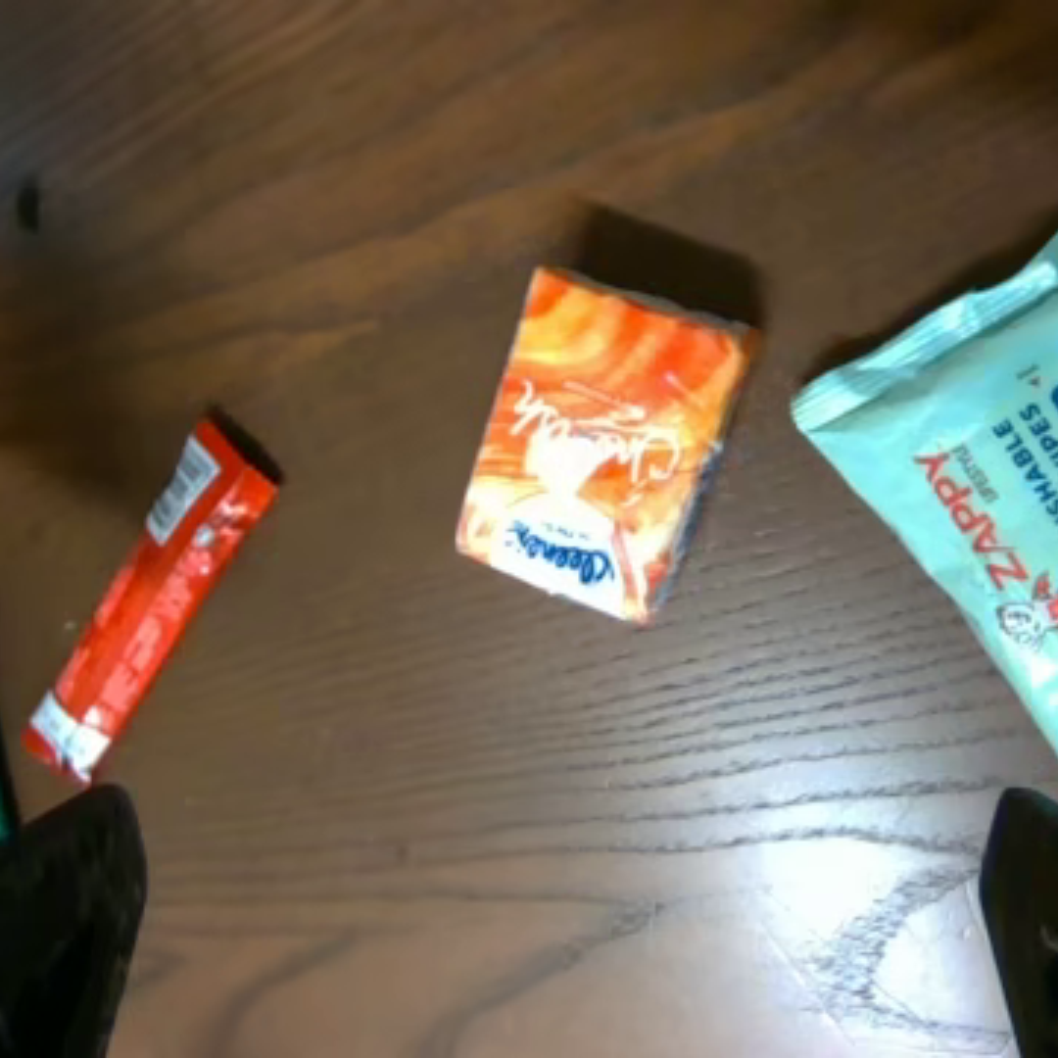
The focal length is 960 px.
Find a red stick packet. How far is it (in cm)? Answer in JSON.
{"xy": [213, 504], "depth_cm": 29.3}
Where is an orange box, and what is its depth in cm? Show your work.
Location: (624, 371)
Edge pixels: (556, 591), (645, 302)
Size in the image = sqrt((645 - 556)**2 + (591 - 302)**2) = 302 px
Actual size ~ 7.1 cm
Distance from the camera = focal length * actual size / size in the image = 960 * 7.1 / 302 = 22.6 cm
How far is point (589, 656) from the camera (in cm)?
26.4
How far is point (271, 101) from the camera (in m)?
0.27
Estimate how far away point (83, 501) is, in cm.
32.5
